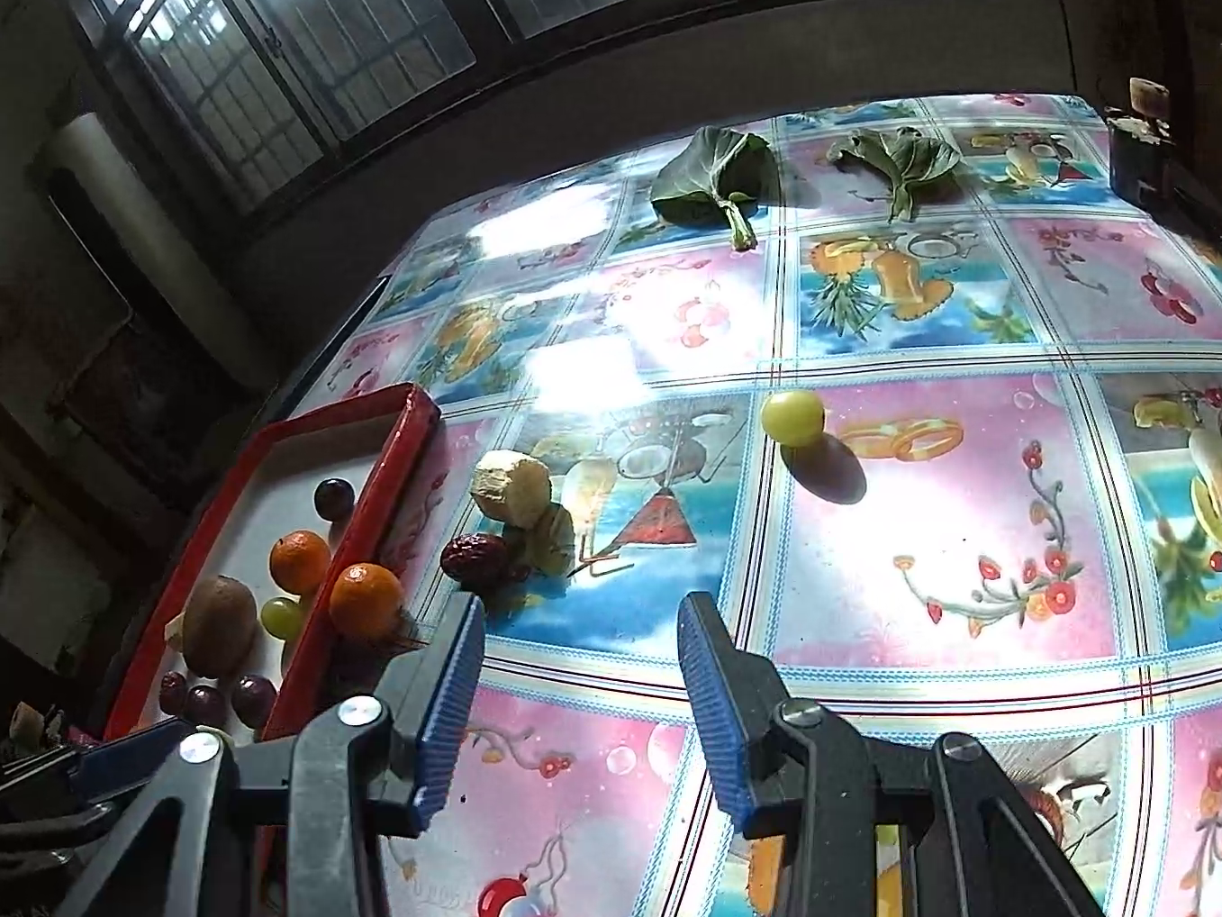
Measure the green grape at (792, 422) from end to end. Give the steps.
Real size ≈ 2.2 cm
Edge pixels: (792, 390), (792, 449)
Size in the image = 449 - 390 = 59 px
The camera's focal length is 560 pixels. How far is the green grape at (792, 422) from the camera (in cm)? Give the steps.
Depth = focal length × real size / size in the image = 560 × 2.2 / 59 = 20.9 cm
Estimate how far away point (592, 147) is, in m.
1.13
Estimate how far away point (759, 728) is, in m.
0.07
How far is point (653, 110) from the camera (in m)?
1.03
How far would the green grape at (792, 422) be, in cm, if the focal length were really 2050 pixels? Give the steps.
Depth = focal length × real size / size in the image = 2050 × 2.2 / 59 = 76.4 cm
